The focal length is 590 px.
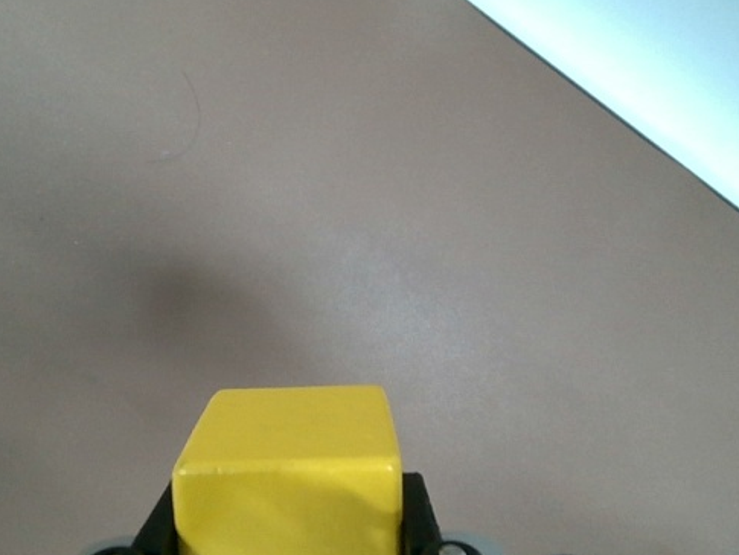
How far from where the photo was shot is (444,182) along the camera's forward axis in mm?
359

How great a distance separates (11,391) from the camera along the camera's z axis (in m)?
0.324

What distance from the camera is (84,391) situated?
33.0 centimetres

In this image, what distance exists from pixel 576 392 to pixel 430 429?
3.69 inches

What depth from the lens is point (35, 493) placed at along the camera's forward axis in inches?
12.78

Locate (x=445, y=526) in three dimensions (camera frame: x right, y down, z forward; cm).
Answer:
(4.6, 15.2, 35.8)

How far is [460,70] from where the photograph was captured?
1.181 feet

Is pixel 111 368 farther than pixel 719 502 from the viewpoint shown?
No

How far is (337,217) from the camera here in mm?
350

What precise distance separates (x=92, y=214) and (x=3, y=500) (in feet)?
0.566

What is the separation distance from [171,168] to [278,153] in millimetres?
63

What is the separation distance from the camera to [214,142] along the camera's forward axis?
341mm

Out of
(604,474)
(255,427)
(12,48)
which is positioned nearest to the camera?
(255,427)

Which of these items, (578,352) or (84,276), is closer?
(84,276)

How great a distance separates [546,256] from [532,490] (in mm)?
143

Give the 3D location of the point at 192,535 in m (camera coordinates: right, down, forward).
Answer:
(-0.038, 0.056, 0.124)

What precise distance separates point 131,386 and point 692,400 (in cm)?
34.4

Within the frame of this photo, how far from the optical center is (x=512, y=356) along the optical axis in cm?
36.4

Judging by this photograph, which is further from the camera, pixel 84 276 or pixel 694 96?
pixel 694 96

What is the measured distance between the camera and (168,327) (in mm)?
336

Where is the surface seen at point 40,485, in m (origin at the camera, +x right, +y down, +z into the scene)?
(-0.190, 0.120, 0.325)

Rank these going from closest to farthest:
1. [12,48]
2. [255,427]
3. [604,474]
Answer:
[255,427], [12,48], [604,474]

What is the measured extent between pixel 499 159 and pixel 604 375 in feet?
0.487
